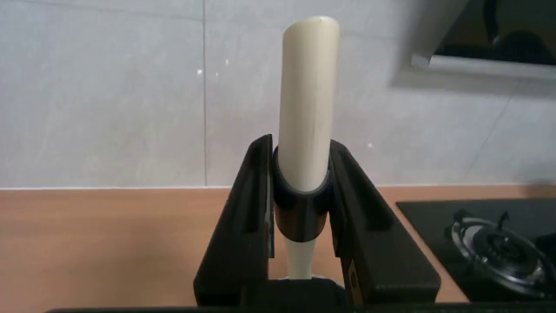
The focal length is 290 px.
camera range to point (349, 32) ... 62.0 centimetres
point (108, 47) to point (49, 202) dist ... 35.3 centimetres
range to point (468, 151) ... 85.1 centimetres
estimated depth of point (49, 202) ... 59.7 centimetres
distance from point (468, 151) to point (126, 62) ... 95.6 centimetres
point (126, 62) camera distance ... 57.3 centimetres
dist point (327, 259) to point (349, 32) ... 48.3 centimetres
